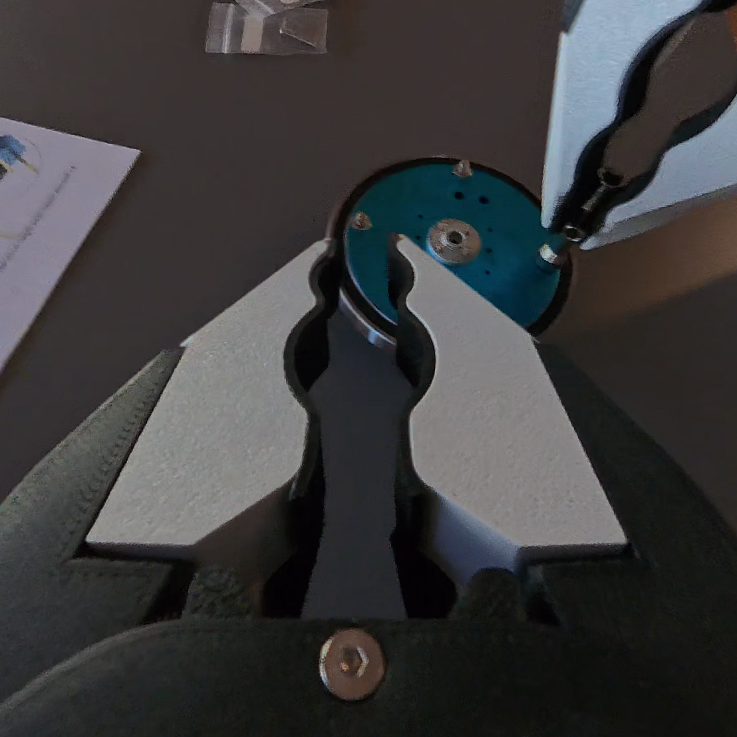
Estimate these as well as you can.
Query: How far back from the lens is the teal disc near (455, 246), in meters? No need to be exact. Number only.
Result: 0.19
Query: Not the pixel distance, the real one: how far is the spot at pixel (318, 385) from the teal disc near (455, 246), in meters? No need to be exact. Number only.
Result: 0.07
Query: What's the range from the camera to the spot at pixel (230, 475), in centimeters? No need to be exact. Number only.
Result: 8
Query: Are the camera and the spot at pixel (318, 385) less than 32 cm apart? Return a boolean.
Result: True
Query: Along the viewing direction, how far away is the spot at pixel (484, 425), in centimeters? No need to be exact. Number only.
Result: 8
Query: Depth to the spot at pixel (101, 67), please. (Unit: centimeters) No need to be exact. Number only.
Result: 25
